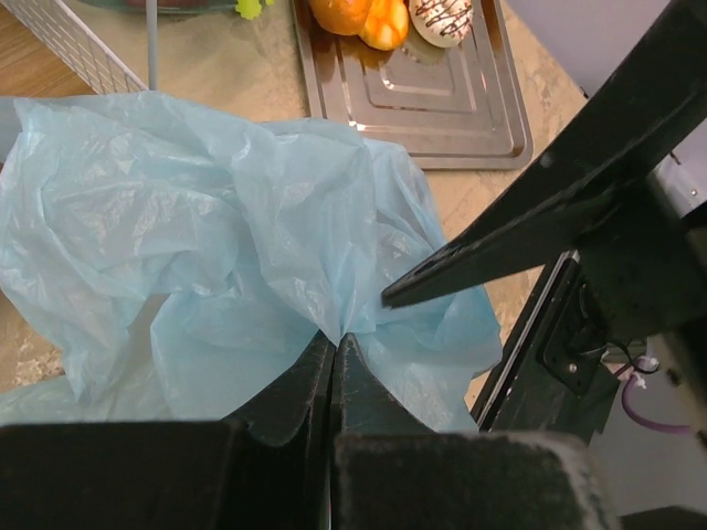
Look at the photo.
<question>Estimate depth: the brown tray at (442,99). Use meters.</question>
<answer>The depth is 0.444 m.</answer>
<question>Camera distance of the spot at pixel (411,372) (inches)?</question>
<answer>Maybe 5.9 in.</answer>
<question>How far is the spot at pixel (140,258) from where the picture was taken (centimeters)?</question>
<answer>Depth: 13.6 cm.</answer>
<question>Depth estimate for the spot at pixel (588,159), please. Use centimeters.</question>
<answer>I'd say 11.1 cm.</answer>
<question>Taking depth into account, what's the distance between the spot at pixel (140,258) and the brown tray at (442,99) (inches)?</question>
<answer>It comes to 15.2 in.</answer>
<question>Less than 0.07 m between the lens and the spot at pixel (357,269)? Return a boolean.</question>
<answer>false</answer>
